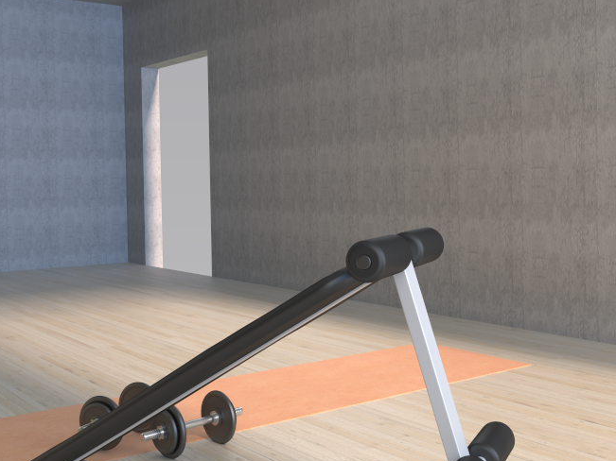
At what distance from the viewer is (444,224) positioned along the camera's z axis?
5185 millimetres

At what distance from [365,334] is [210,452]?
204 cm

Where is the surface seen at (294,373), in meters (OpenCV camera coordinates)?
(-0.06, 0.64, 3.77)

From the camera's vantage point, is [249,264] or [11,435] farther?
[249,264]

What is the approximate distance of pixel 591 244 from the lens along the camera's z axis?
4288mm

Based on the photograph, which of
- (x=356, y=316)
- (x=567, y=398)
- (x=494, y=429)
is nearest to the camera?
(x=494, y=429)

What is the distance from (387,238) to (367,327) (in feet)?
10.7

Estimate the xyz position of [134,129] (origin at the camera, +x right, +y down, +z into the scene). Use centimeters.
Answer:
(-182, -107, 895)

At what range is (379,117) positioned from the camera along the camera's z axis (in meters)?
5.64

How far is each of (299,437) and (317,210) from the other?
3.55m

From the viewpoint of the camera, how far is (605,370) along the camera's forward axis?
3.66 metres

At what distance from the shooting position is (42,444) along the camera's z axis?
9.38ft

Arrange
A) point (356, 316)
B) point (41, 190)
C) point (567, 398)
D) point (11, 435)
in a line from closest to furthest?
point (11, 435), point (567, 398), point (356, 316), point (41, 190)

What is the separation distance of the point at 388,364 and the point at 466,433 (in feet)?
3.56

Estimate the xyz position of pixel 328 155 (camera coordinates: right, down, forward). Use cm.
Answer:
(15, -55, 615)

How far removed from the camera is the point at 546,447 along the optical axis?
2660 mm

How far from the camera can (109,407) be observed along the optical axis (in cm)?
273

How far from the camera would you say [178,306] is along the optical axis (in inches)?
232

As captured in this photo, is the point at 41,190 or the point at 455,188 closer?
the point at 455,188

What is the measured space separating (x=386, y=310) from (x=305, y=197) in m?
1.32

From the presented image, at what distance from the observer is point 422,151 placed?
5313mm

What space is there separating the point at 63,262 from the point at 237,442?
647 cm
